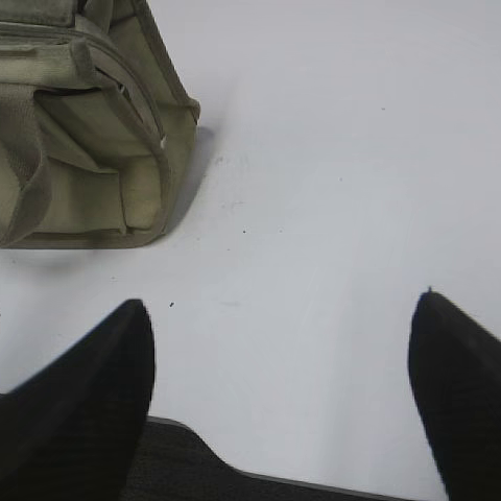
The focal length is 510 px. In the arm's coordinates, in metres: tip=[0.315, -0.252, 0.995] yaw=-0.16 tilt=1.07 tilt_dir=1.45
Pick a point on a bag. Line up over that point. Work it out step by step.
Bag: pixel (61, 126)
Where the gripper would land: (307, 499)
Error right in the image ≈ -0.150 m
Error up in the image ≈ 0.210 m
Image right, in the arm's axes = (cos(yaw), sin(yaw)) = (cos(-0.16), sin(-0.16)) = (0.987, -0.159)
Image up, in the arm's axes = (-sin(yaw), cos(yaw)) = (0.159, 0.987)
Move = error right × image right + error up × image up = -0.150 × (0.987, -0.159) + 0.210 × (0.159, 0.987) = (-0.115, 0.231) m
Goal = tip + move = (0.315, -0.252) + (-0.115, 0.231) = (0.200, -0.021) m
Length of the move = √((-0.115)² + 0.231²) = 0.258 m
Lined up before moving (within 0.02 m)? 0.258 ≥ 0.02, so no
